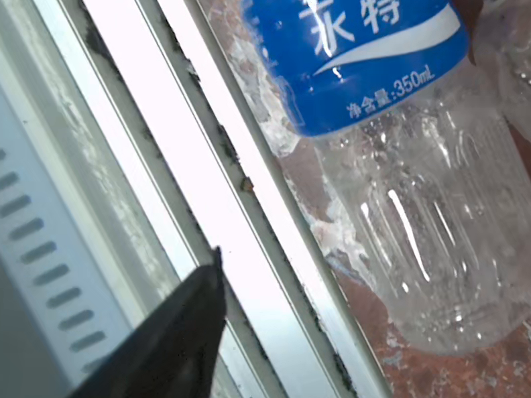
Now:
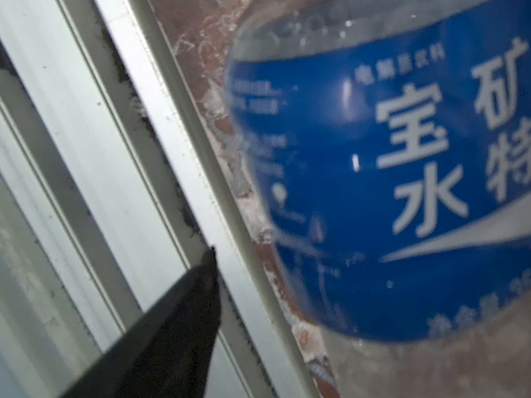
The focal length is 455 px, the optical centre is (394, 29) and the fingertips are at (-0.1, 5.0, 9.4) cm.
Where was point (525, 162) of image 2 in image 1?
[390, 10]
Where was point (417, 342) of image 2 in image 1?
[347, 127]
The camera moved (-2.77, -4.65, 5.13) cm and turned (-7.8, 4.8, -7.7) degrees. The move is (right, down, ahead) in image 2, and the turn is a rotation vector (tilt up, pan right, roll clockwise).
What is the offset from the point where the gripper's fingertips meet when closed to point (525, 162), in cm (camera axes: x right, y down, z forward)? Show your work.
Match in image 1: (390, 10)
Lens distortion: small
Without the rotation = (390, 10) rotated by (7.8, -4.8, 7.7) degrees = (358, -56)
Shift in y = -56 - 162 = -218 px
Pixels from centre = -56 - 29 = -85 px
Depth = (focal length · move down - pixels from centre · move ahead) / shift = (455 · (-4.65) - (-85) · 5.13) / (-218) = (-2115.75 - (-436.05)) / (-218) = -1679.7 / (-218) = 7.7 cm
Right of the camera ≈ 2.2 cm
Down from the camera ≈ 2.1 cm
From the fingertips = (right, down, depth) - fingertips = (2.2, 2.1, 7.7) - (-0.1, 5.0, 9.4) = (2.3, -2.9, -1.7) cm
Would closing now pinch that exact spot? no
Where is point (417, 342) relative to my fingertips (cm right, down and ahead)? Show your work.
Match in image 1: (347, 127)
Lens distortion: small
Without the rotation = (347, 127) rotated by (7.8, -4.8, 7.7) degrees = (301, 55)
Shift in y = 55 - 342 = -287 px
Pixels from centre = 55 - 29 = 26 px
Depth = (focal length · move down - pixels from centre · move ahead) / shift = (455 · (-4.65) - 26 · 5.13) / (-287) = (-2115.75 - 133.38) / (-287) = -2249.13 / (-287) = 7.8 cm
Right of the camera ≈ 0.4 cm
Down from the camera ≈ 5.1 cm
From the fingertips = (right, down, depth) - fingertips = (0.4, 5.1, 7.8) - (-0.1, 5.0, 9.4) = (0.5, 0.1, -1.6) cm
Would closing now pinch that exact spot? yes
